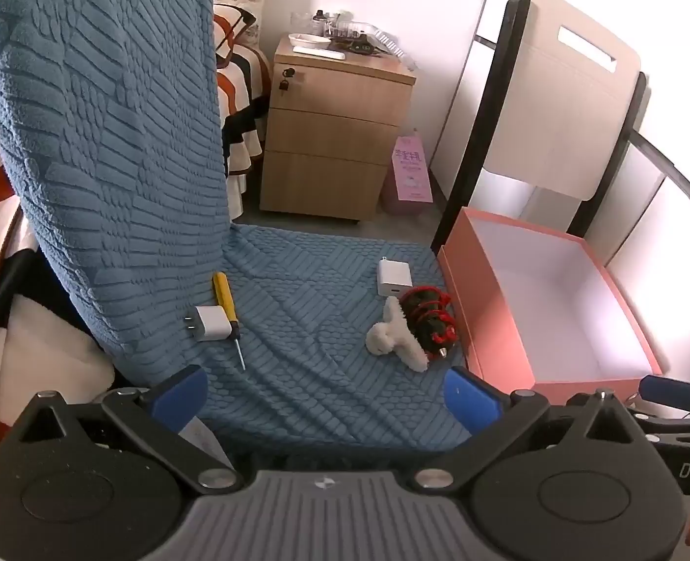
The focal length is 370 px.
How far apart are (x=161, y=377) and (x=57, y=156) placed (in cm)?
23.6

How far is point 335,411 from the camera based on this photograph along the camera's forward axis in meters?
0.43

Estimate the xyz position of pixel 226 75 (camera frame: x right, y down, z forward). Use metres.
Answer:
(-0.284, -0.505, 0.771)

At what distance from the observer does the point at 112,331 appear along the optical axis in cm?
24.6

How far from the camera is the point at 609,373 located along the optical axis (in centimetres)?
52.0

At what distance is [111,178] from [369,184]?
1058 mm

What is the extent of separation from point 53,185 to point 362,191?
114.1cm

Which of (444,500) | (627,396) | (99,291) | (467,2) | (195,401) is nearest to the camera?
(444,500)

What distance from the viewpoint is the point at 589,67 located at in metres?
0.45

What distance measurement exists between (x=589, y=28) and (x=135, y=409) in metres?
0.73

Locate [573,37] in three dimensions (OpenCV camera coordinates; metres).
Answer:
(0.386, -0.401, 0.418)

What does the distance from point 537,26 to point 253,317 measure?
626 millimetres

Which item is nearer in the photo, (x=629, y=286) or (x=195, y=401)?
(x=195, y=401)

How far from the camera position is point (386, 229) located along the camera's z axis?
54.23 inches

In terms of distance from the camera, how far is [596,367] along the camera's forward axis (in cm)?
54.7

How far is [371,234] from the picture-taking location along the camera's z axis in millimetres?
1342

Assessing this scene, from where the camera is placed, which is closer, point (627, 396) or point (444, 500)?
point (444, 500)

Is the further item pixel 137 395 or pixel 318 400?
pixel 318 400

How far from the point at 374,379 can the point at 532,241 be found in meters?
0.42

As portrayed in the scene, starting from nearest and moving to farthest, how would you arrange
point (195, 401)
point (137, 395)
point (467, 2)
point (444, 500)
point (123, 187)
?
point (444, 500), point (137, 395), point (195, 401), point (123, 187), point (467, 2)

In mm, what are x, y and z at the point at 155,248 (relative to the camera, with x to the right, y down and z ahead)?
(-184, -31, 324)

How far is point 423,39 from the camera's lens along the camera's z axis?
122.6 centimetres

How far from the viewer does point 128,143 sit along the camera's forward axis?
24.5cm
